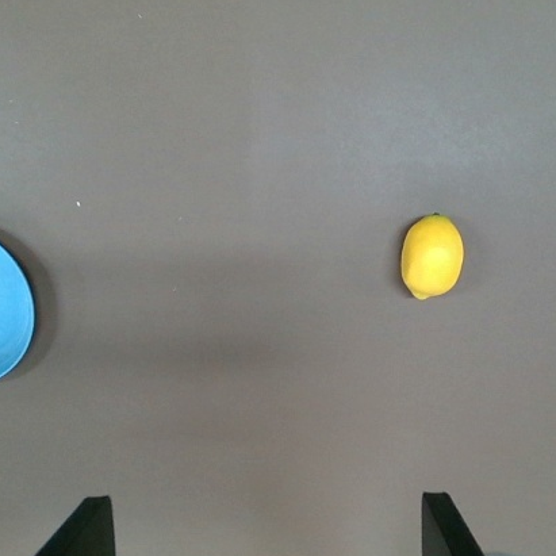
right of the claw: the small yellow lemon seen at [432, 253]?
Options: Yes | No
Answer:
Yes
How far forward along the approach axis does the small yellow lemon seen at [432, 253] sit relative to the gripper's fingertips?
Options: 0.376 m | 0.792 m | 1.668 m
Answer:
0.376 m
